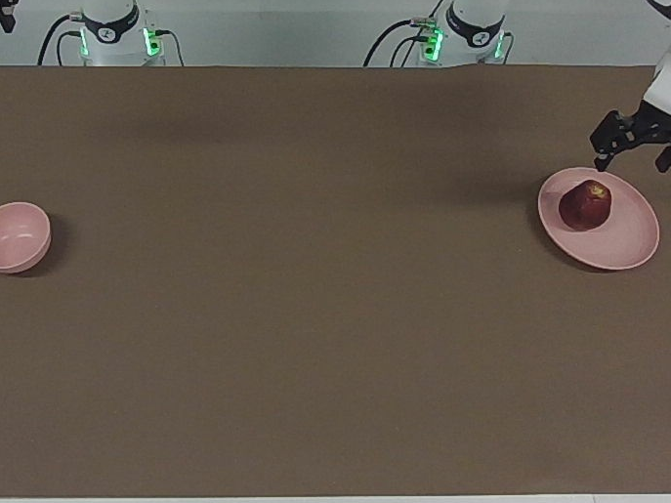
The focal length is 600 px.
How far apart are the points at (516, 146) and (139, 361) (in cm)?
76.1
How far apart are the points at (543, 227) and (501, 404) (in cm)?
31.2
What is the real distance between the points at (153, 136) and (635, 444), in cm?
90.5
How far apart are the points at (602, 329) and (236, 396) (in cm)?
56.1
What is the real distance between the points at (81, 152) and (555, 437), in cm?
89.0
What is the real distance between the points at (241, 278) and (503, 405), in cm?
42.5
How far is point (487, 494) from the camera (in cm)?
77.8
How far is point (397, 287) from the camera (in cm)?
95.2
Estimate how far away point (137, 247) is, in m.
0.990
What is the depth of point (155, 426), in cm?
82.5
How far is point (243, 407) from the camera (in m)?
0.842
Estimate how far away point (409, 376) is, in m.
0.870
